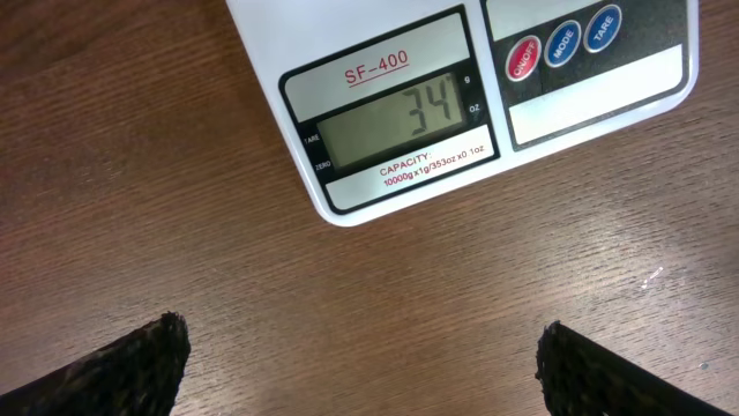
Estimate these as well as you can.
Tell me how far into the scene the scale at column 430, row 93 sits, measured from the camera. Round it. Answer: About 14 centimeters.
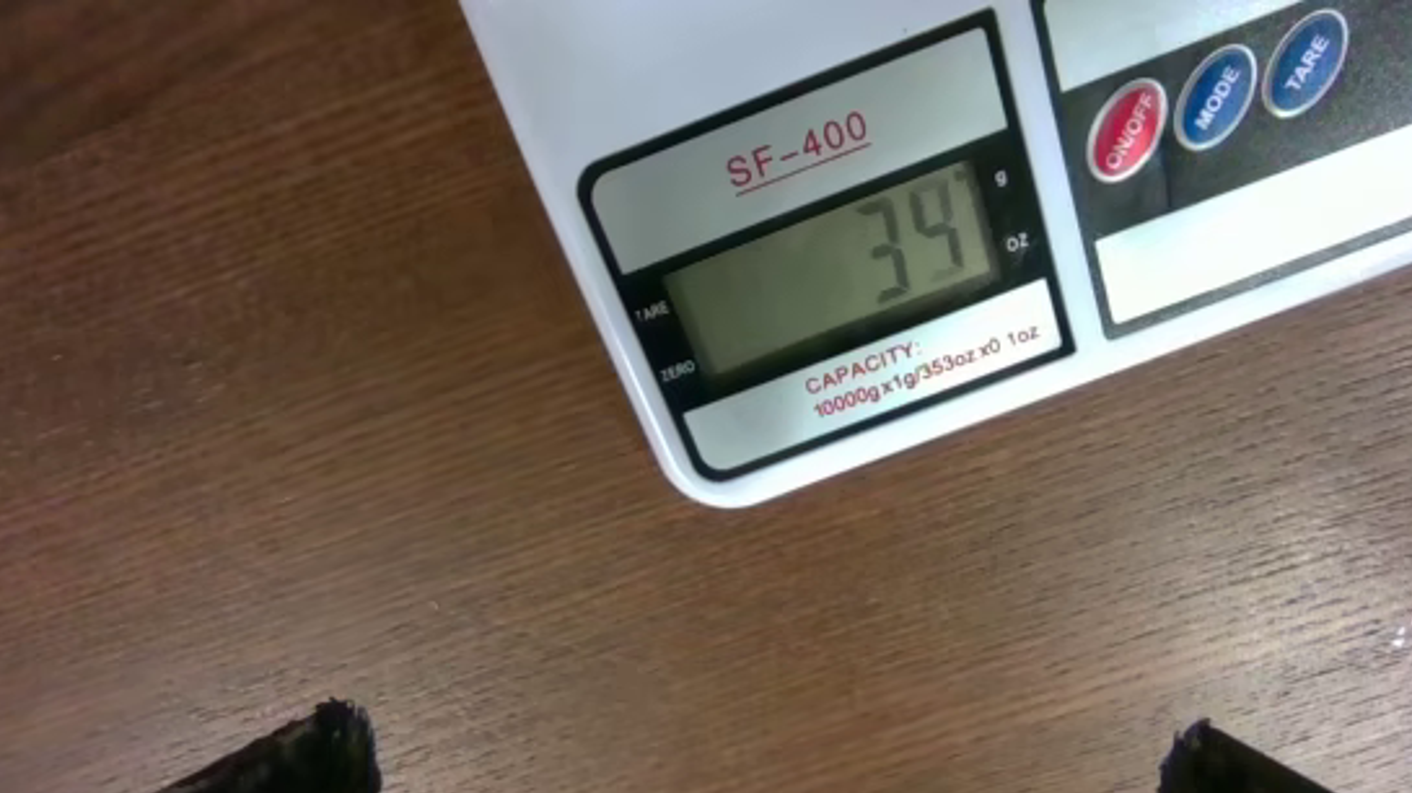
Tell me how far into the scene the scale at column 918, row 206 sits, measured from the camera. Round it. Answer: About 14 centimeters.
